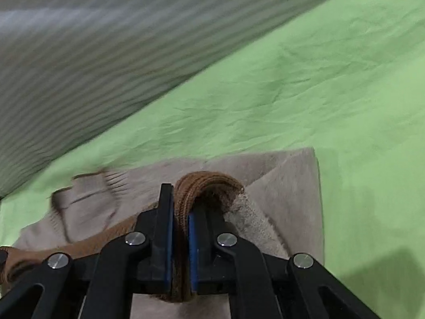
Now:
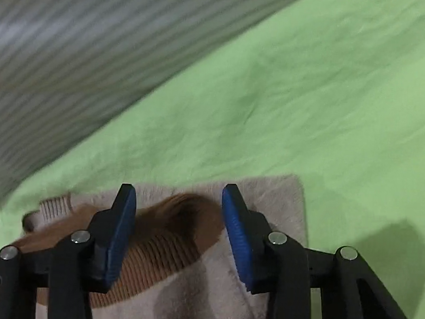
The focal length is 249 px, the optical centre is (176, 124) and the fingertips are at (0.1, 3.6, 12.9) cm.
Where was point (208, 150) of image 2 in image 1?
[239, 127]
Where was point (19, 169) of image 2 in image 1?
[53, 148]
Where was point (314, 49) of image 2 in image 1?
[329, 46]
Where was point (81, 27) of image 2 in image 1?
[137, 16]
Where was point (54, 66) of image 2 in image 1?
[107, 49]
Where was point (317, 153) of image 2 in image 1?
[330, 132]
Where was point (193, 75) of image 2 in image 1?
[229, 64]
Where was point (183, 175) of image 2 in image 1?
[216, 149]
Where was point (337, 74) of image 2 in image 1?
[348, 67]
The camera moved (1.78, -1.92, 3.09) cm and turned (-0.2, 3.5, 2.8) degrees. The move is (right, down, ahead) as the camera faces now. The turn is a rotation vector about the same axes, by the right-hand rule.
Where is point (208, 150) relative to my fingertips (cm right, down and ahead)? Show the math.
Same point in image 1: (239, 127)
Lens distortion: small
Without the rotation = (239, 127) rotated by (0.2, -3.5, -2.8) degrees = (223, 123)
Parallax in y = 123 − 150 = -27 px
Pixels from centre = 123 − 124 = -1 px
Depth = (focal length × move down − pixels from centre × move ahead) ÷ parallax = (249 × (-1.92) − (-1) × 3.09) ÷ (-27) = (-478.08 − (-3.09)) ÷ (-27) = -474.99 ÷ (-27) = 17.6 cm
Right of the camera = (x − centre x) × depth ÷ focal length = (208 − 176) × 17.6 ÷ 249 = 2.3 cm
Down from the camera = (y − centre y) × depth ÷ focal length = (150 − 124) × 17.6 ÷ 249 = 1.8 cm
Offset = (right, down, depth) − fingertips = (2.3, 1.8, 17.6) − (0.1, 3.6, 12.9) = (2.2, -1.8, 4.7) cm
Would closing now pinch that exact spot? no
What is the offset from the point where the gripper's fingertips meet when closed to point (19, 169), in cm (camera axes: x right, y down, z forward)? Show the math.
Same point in image 1: (53, 148)
Lens distortion: too large to triangulate
Depth by eye ≈ 27.5 cm
Right of the camera ≈ -20.6 cm
Down from the camera ≈ 5.9 cm
Offset = (right, down, depth) − fingertips = (-20.6, 5.9, 27.5) − (0.1, 3.6, 12.9) = (-20.7, 2.3, 14.6) cm
Would closing now pinch that exact spot? no
